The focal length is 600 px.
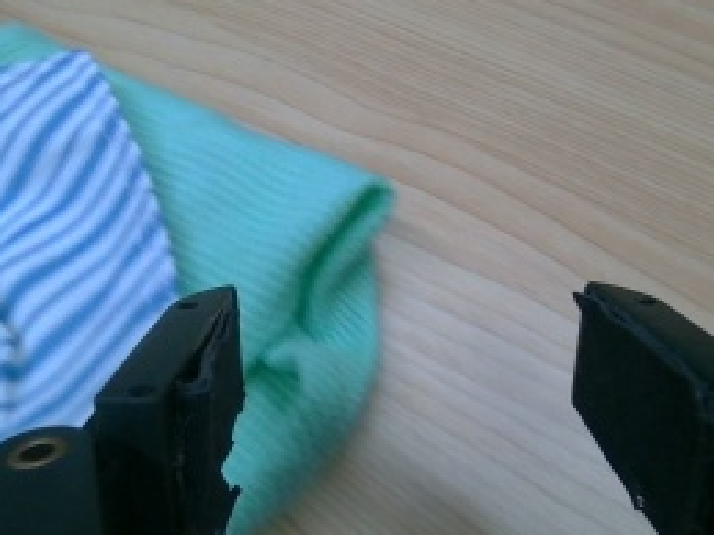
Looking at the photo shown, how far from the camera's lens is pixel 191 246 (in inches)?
6.16

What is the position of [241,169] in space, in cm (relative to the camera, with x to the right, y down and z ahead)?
(-3.1, -2.6, 16.4)

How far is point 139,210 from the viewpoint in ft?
0.512

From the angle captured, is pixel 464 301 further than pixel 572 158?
No

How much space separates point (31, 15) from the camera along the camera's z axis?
22.9cm

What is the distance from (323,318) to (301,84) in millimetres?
96

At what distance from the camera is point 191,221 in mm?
160

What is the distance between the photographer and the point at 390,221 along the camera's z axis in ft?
0.581

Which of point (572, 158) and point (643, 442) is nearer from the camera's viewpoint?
point (643, 442)

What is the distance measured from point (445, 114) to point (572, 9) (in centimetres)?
8.0

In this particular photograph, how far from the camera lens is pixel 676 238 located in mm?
174

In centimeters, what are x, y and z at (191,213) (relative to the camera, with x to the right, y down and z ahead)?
(-4.4, -1.4, 16.1)

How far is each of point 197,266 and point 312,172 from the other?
0.039 metres

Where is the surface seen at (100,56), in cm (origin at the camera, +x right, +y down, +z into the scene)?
(-9.2, -7.6, 21.7)

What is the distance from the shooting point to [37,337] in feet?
0.464

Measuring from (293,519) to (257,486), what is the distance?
0.036 ft

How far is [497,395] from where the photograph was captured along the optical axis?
5.82 inches

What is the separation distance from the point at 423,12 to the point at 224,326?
18.5cm

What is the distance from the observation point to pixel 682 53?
0.220 m

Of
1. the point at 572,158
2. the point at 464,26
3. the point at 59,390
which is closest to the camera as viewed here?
the point at 59,390

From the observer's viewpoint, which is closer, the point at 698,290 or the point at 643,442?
the point at 643,442

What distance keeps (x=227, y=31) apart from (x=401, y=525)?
18.2 centimetres

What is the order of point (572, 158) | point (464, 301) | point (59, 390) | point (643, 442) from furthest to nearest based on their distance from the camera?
point (572, 158) > point (464, 301) > point (59, 390) > point (643, 442)
